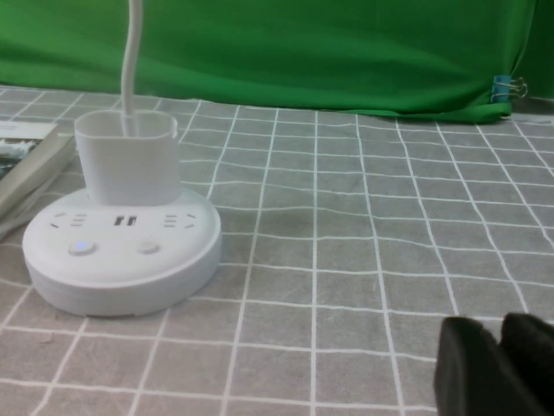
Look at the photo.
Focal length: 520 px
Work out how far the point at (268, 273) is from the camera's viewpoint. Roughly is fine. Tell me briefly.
The point at (268, 273) sits about 0.39 m away.

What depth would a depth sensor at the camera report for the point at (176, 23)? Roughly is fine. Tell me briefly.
Approximately 0.65 m.

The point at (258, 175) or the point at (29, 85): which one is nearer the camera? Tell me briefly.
The point at (258, 175) is nearer.

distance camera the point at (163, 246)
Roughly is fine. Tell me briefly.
The camera is 0.36 m from the point at (163, 246).

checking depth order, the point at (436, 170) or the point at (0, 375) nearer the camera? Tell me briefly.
The point at (0, 375).

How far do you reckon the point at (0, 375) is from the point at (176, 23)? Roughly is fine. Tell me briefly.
The distance is about 0.48 m.

